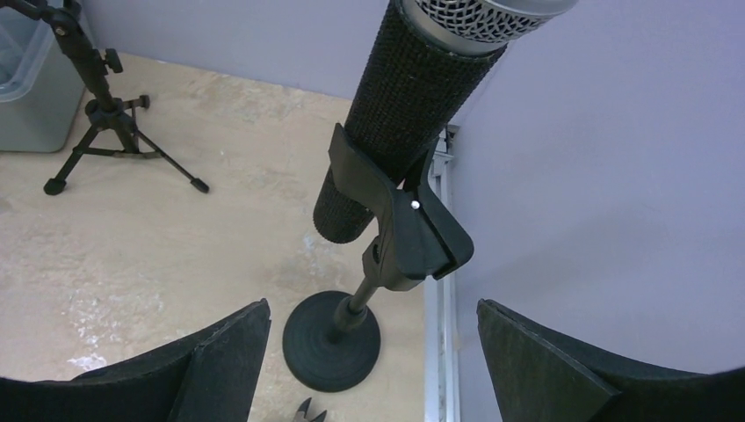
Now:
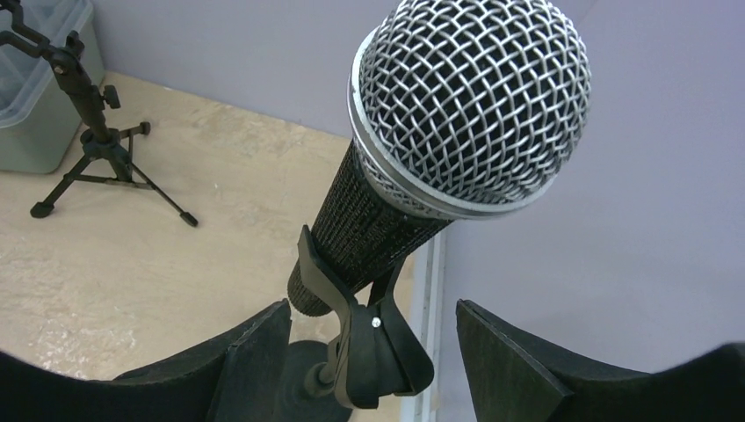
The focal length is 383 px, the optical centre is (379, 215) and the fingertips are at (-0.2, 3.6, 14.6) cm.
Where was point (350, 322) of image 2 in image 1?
[391, 207]
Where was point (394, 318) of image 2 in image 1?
[431, 201]
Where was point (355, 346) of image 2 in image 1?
[398, 226]
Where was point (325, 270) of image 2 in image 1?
[362, 157]
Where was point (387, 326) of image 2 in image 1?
[426, 208]
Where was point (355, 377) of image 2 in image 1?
[402, 252]
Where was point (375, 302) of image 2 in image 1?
[412, 189]
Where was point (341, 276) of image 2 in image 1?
[378, 163]
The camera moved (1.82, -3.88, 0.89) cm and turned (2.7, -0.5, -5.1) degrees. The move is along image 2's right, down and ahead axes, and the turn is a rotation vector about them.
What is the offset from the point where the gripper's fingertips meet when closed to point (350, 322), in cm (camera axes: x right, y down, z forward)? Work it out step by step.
Same point in image 1: (391, 207)
Lens distortion: small
Without the rotation = (391, 207) rotated by (-2.7, 0.5, 5.1) degrees = (394, 226)
Parallax in y = 226 − 322 = -96 px
Pixels from centre = 226 − 215 = 11 px
Depth = (focal length × move down − pixels from centre × move ahead) / parallax = (383 × (-3.88) − 11 × 0.89) / (-96) = (-1486.04 − 9.79) / (-96) = -1495.83 / (-96) = 15.6 cm
Right of the camera = (x − centre x) × depth / focal length = (350 − 379) × 15.6 / 383 = -1.2 cm
Down from the camera = (y − centre y) × depth / focal length = (322 − 215) × 15.6 / 383 = 4.4 cm
From the fingertips = (right, down, depth) − fingertips = (-1.2, 4.4, 15.6) − (-0.2, 3.6, 14.6) = (-1.0, 0.8, 1.0) cm
Between the fingers? maybe
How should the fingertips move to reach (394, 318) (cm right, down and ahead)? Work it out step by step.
Same point in image 1: (431, 201)
Lens distortion: small
Without the rotation = (431, 201) rotated by (-2.7, 0.5, 5.1) degrees = (435, 224)
Parallax in y = 224 − 318 = -94 px
Pixels from centre = 224 − 215 = 9 px
Depth = (focal length × move down − pixels from centre × move ahead) / parallax = (383 × (-3.88) − 9 × 0.89) / (-94) = (-1486.04 − 8.01) / (-94) = -1494.05 / (-94) = 15.9 cm
Right of the camera = (x − centre x) × depth / focal length = (394 − 379) × 15.9 / 383 = 0.6 cm
Down from the camera = (y − centre y) × depth / focal length = (318 − 215) × 15.9 / 383 = 4.3 cm
From the fingertips = (right, down, depth) − fingertips = (0.6, 4.3, 15.9) − (-0.2, 3.6, 14.6) = (0.8, 0.7, 1.3) cm
Between the fingers? maybe
